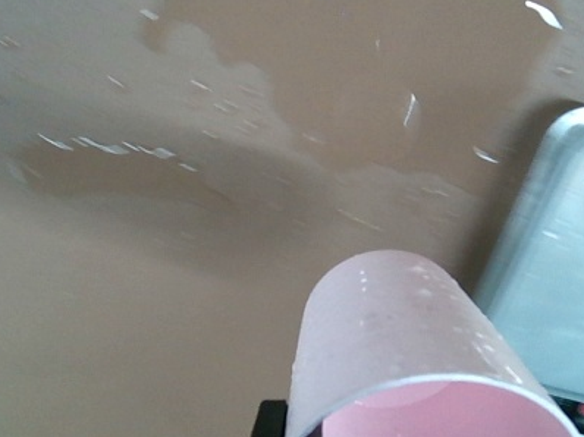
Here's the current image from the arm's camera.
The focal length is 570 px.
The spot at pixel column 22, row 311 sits 36.2 cm from the camera.
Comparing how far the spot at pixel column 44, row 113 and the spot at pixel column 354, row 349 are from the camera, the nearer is the spot at pixel column 354, row 349.
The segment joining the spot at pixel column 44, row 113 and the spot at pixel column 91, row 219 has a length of 6.2 cm.
